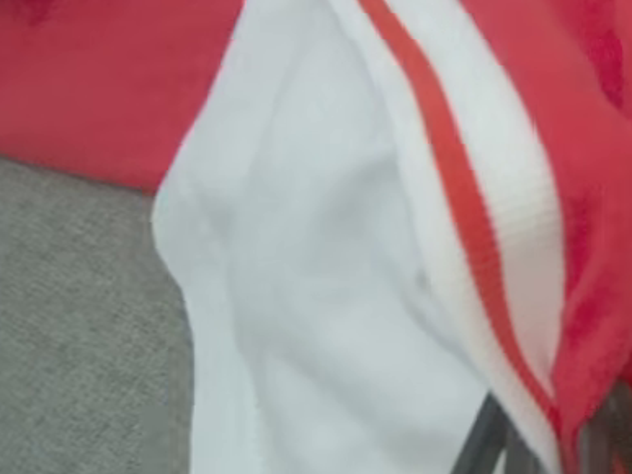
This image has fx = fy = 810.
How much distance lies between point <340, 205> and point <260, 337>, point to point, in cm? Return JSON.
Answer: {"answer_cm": 3.0}
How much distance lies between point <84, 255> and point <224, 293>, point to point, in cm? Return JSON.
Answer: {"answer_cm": 4.7}
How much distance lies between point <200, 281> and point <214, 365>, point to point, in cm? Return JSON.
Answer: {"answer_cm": 1.8}
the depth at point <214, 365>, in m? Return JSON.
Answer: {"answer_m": 0.170}
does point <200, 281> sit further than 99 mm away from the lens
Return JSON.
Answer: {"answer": true}
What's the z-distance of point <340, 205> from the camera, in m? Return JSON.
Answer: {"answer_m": 0.128}
